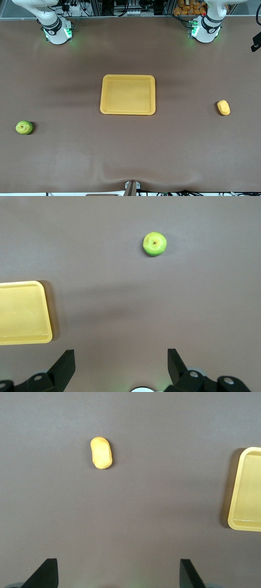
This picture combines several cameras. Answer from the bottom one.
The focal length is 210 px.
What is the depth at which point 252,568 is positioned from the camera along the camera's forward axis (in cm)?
70.7

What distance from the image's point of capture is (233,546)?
695mm

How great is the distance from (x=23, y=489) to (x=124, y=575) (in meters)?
0.451

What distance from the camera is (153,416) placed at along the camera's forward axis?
62.0 cm

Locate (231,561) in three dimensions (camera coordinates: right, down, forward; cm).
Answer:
(35.1, 24.7, 70.5)

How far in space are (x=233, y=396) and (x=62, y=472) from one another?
1.846 ft

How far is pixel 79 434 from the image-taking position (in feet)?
2.084

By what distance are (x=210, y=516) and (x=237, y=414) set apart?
1.059ft

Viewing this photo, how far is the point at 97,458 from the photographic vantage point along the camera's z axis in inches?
23.52

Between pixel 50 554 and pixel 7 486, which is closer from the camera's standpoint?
pixel 7 486

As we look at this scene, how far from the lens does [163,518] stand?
68.1cm

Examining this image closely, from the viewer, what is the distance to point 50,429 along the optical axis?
634 millimetres

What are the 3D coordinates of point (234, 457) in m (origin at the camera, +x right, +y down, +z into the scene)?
(0.322, -0.102, 0.638)

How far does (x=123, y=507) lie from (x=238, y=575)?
18.48 inches

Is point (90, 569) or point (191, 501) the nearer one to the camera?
point (191, 501)

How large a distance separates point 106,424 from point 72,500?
0.264 meters

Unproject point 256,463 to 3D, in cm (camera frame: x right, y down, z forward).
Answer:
(39.6, -8.3, 64.3)

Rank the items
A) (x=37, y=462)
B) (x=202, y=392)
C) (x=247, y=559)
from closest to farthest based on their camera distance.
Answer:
(x=202, y=392)
(x=37, y=462)
(x=247, y=559)

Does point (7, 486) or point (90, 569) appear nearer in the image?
point (7, 486)

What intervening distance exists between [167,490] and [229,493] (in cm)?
20.0

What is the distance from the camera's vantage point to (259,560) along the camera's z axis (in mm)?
702

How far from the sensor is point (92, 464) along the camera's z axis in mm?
652

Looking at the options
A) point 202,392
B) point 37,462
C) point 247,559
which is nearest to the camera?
point 202,392
